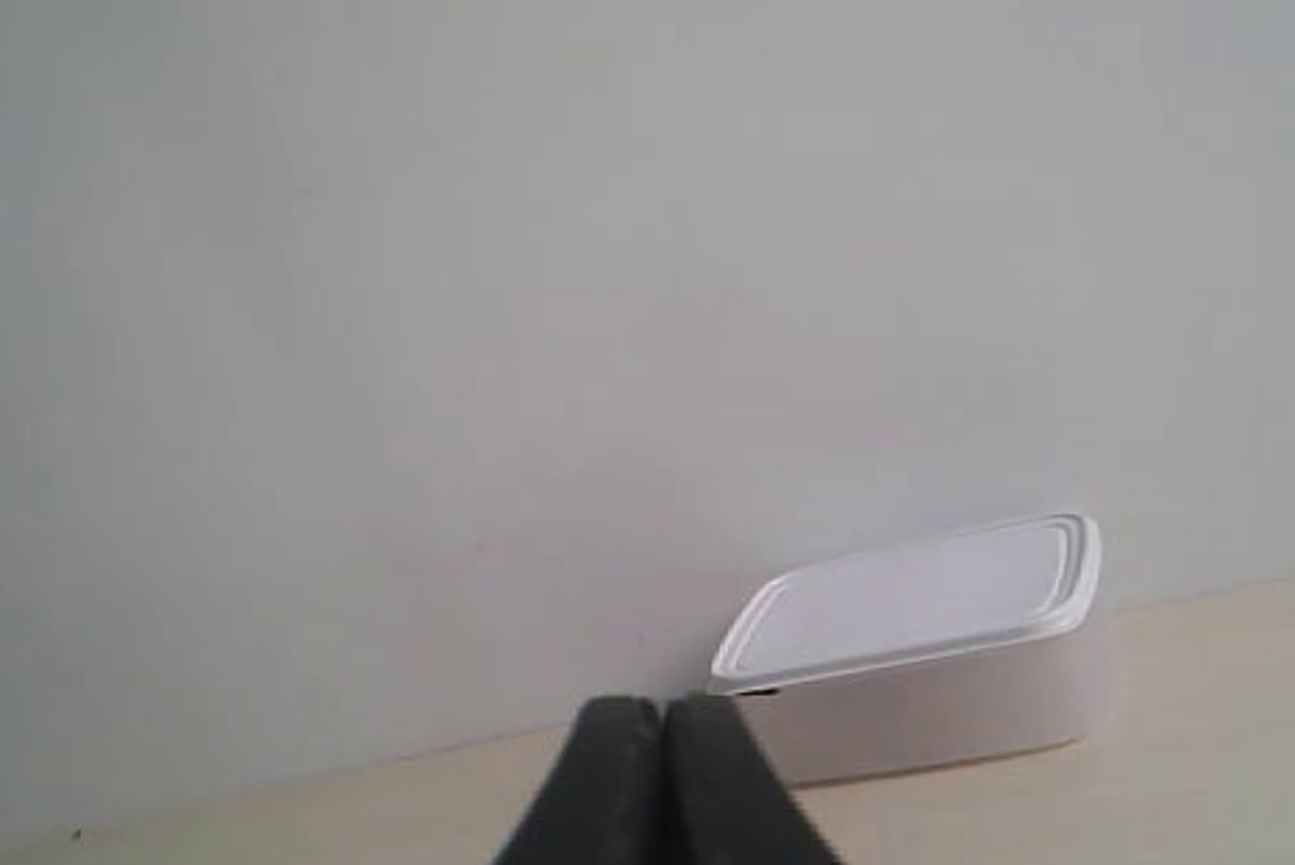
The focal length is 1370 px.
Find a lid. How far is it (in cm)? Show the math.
Position in the image: (1001, 585)
Edge pixels: (723, 641), (1097, 566)
Apparent size = √((1097 - 723)² + (641 - 566)²) = 381 px
Real size ≈ 20.1 cm
Depth = focal length · real size / apparent size = 1370 · 20.1 / 381 = 72.3 cm
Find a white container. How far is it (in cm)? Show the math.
Position in the image: (946, 649)
Edge pixels: (712, 688), (1101, 623)
Apparent size = √((1101 - 712)² + (688 - 623)²) = 394 px
Real size ≈ 19.4 cm
Depth = focal length · real size / apparent size = 1370 · 19.4 / 394 = 67.5 cm
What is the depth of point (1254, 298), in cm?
67.2
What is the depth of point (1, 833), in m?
1.07
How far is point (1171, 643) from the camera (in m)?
0.69
